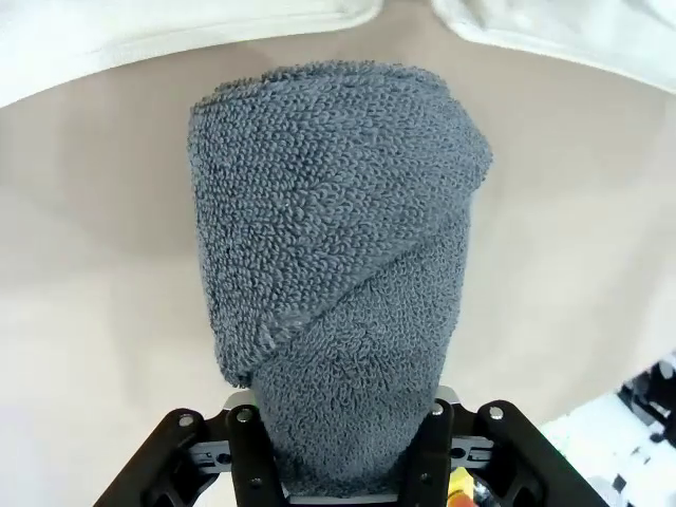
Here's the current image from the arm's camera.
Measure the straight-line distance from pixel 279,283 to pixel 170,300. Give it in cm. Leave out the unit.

12.0

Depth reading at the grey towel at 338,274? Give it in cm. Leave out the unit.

8.3

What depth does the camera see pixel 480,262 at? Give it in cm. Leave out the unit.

21.6

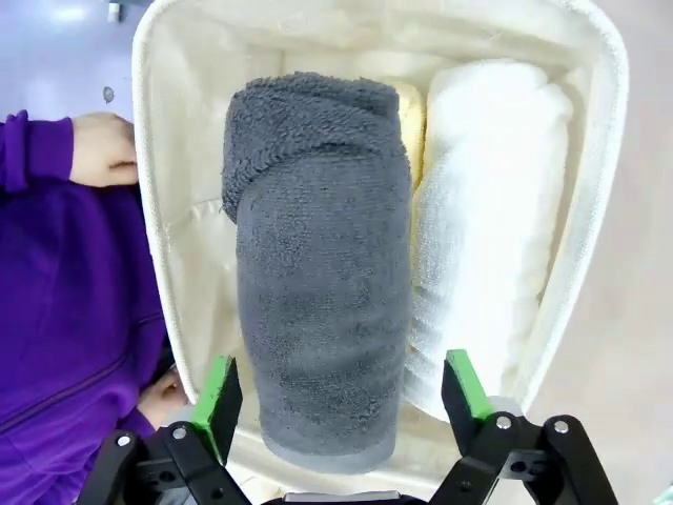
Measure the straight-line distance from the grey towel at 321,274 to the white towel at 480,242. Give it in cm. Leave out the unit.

7.9

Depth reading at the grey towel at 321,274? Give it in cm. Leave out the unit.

13.5

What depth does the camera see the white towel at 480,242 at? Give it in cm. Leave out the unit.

16.7

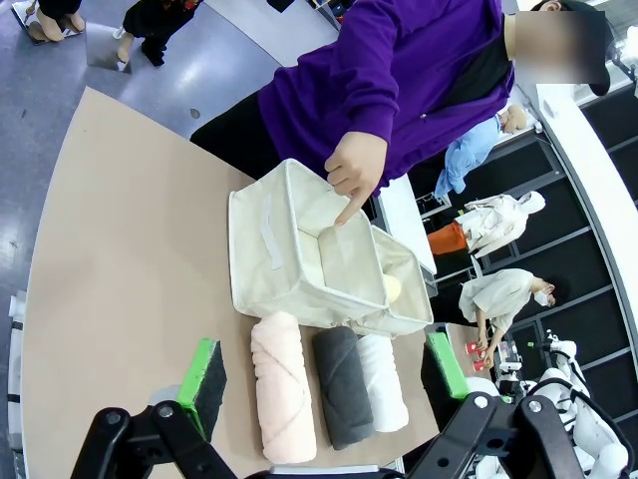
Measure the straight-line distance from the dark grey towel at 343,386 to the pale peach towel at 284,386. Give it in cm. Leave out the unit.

16.1

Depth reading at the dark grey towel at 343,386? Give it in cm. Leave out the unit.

58.7

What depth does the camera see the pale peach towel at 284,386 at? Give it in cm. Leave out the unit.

46.2

